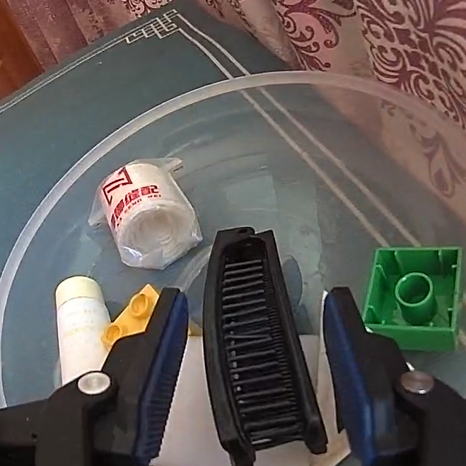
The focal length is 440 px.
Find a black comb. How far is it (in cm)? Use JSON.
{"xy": [260, 390], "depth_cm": 10.0}
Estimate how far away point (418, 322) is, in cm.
13.1
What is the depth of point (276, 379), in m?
0.102
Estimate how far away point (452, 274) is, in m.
0.134
